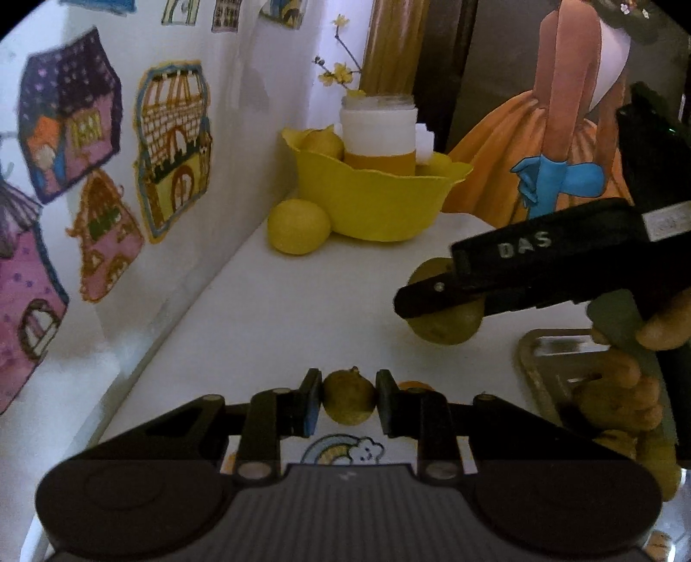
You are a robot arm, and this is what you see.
### Locate a yellow bowl with one point. Answer in JSON.
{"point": [371, 203]}

### what is distance of point (404, 81) to the camera
Measure in metres. Answer in JSON.
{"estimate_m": 0.363}

### depth of the white-and-orange cup
Measure in metres. Answer in JSON.
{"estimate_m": 0.290}

### Relative to the camera, is the white table seen at (302, 311) farther off than point (537, 205)? Answer in JSON.
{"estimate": false}

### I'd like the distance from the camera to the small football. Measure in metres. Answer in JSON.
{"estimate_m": null}

### Check whether the camera can see a metal tray. Answer in JSON.
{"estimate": true}

### i need the depth for point (92, 399)
Measure in metres. Answer in JSON.
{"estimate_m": 0.119}

